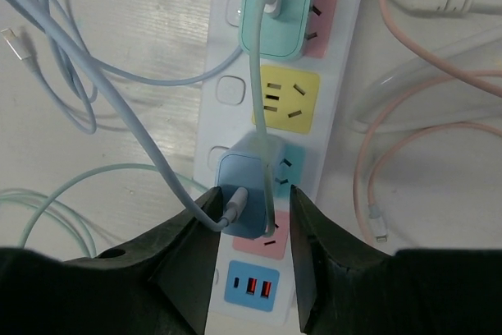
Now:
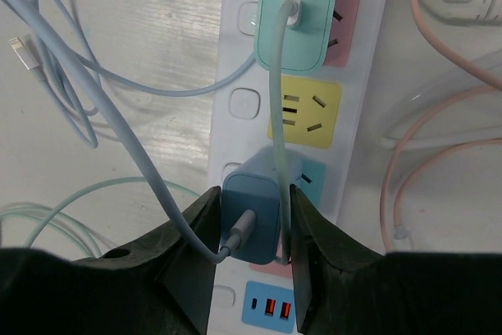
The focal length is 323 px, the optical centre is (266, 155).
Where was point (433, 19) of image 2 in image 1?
[399, 11]
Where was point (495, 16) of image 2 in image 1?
[453, 8]
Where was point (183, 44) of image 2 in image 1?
[170, 35]
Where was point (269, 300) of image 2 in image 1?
[251, 279]
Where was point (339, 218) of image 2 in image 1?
[318, 200]
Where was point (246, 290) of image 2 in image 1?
[229, 269]
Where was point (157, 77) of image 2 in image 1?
[145, 66]
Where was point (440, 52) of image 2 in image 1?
[406, 42]
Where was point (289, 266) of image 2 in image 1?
[270, 242]
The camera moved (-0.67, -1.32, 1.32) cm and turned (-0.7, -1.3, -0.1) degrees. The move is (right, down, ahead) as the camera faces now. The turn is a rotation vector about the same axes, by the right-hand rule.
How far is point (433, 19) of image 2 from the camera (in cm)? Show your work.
Match in image 1: (399, 11)
Lens distortion: small
Corrected for the turn = (399, 11) rotated by (0.7, 1.3, 0.1) degrees = (409, 5)
Disparity in x = 409 - 433 = -24 px
Pixels from centre = 409 - 266 = 143 px
Depth = (focal length × move right - pixels from centre × move ahead) / disparity = (323 × (-0.67) - 143 × 1.32) / (-24) = (-216.41 - 188.76) / (-24) = -405.17 / (-24) = 16.9 cm
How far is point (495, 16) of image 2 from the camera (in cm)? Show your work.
Match in image 1: (453, 8)
Lens distortion: small
Corrected for the turn = (453, 8) rotated by (0.7, 1.3, 0.1) degrees = (464, 2)
Disparity in x = 464 - 495 = -31 px
Pixels from centre = 464 - 266 = 198 px
Depth = (focal length × move right - pixels from centre × move ahead) / disparity = (323 × (-0.67) - 198 × 1.32) / (-31) = (-216.41 - 261.36) / (-31) = -477.77 / (-31) = 15.4 cm
